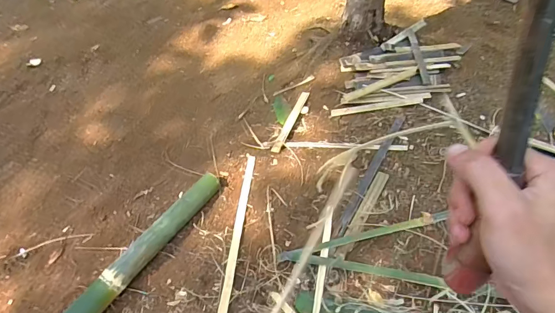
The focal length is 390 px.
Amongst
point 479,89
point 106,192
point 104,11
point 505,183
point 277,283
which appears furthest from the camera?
point 104,11

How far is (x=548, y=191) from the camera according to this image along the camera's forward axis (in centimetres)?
24.6

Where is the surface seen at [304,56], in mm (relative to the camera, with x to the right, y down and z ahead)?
(95, -347, 1340)

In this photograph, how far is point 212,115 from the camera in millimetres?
1236

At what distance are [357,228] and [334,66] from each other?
1.814ft

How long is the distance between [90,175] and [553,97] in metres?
1.460

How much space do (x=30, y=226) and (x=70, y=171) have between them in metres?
0.195

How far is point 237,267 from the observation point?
33.95 inches

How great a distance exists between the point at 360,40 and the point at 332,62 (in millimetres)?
124

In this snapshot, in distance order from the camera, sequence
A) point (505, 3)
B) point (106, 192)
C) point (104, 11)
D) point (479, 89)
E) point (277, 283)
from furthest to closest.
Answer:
1. point (104, 11)
2. point (505, 3)
3. point (479, 89)
4. point (106, 192)
5. point (277, 283)

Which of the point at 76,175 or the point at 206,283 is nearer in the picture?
the point at 206,283

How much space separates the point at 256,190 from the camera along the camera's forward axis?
0.998 meters

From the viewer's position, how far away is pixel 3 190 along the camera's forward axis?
42.77 inches

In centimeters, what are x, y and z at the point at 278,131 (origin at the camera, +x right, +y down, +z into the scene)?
(0.2, -7.3, 112.4)

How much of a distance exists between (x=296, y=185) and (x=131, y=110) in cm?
66.9

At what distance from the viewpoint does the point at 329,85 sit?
119.0 cm

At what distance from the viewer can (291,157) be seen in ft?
3.431

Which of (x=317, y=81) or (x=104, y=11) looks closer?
(x=317, y=81)

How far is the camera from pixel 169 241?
90.0 cm

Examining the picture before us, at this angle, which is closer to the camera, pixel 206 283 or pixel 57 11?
pixel 206 283

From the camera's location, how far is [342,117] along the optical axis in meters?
1.128

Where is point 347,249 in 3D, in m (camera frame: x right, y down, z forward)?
(0.158, 0.211, 0.877)

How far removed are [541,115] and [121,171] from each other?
48.80 inches
